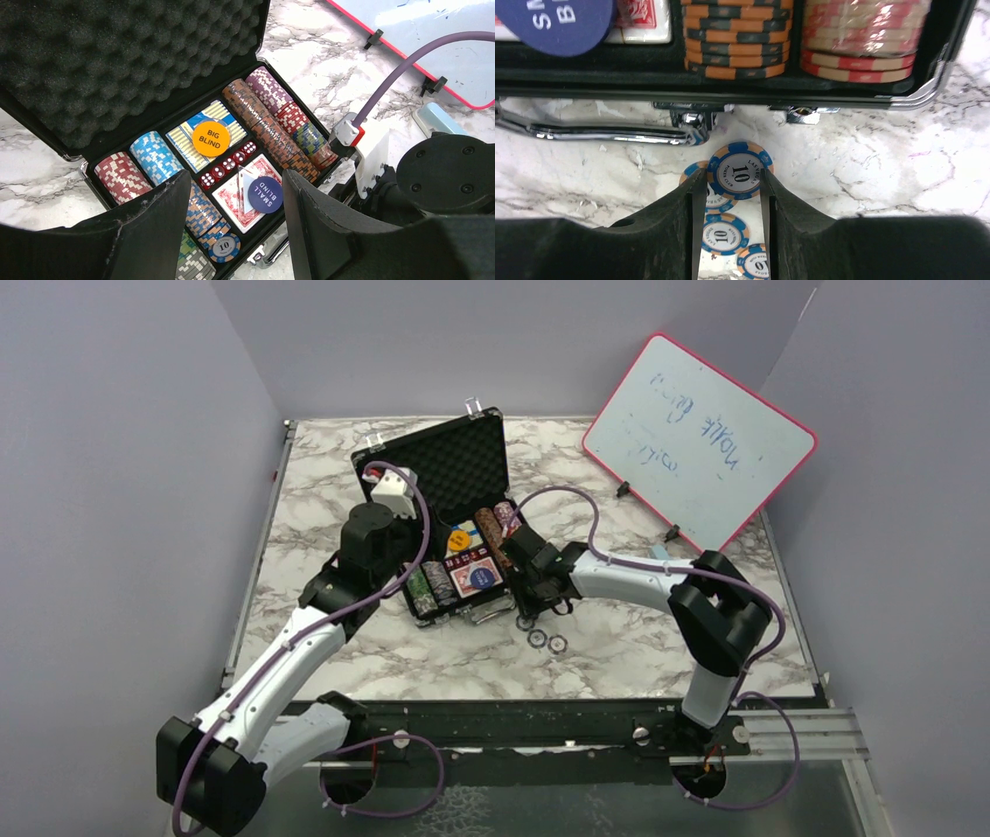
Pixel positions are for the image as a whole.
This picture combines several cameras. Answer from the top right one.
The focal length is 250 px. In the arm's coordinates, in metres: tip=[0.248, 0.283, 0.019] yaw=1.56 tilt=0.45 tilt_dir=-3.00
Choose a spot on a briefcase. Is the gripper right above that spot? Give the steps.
Briefcase: pixel (845, 92)
Spot straight below the gripper: (735, 171)
Gap right in the picture ~ 0.047 m
Gap up in the picture ~ 0.056 m
Picture right, in the arm's axes = (cos(yaw), sin(yaw)) = (cos(1.56), sin(1.56)) = (0.011, 1.000)
Picture up, in the arm's axes = (-sin(yaw), cos(yaw)) = (-1.000, 0.011)
Move = gap right * picture right + gap up * picture up = 0.047 * (0.011, 1.000) + 0.056 * (-1.000, 0.011) = (-0.055, 0.048) m
Target = tip + move = (0.248, 0.283) + (-0.055, 0.048) = (0.193, 0.331) m
Length of the move = sqrt((-0.055)**2 + 0.048**2) = 0.073 m
Lined up (within 0.02 m)? 0.073 >= 0.02, so no
